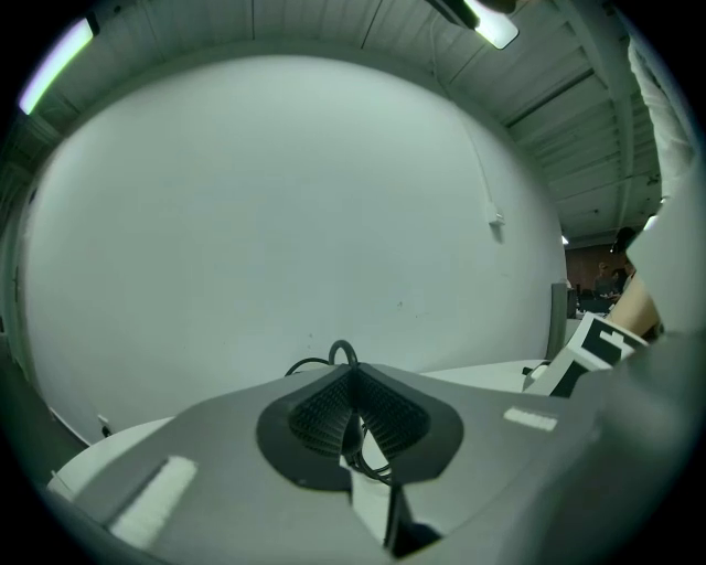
The camera's distance to the spot at pixel <341, 340> comes out to 399mm.
The camera's distance to the spot at pixel <254, 140> comes out to 354mm.
The camera's distance to the spot at pixel <484, 157> comes out to 633mm.
The camera's distance to the spot at pixel <250, 176> comes out to 353mm.
The camera's distance to the spot at pixel <325, 160> comes out to 407mm.
The camera's distance to the spot at pixel <356, 301> comes out to 414mm.
From where the picture was taken, the spot at pixel <256, 337> is about 347mm away.
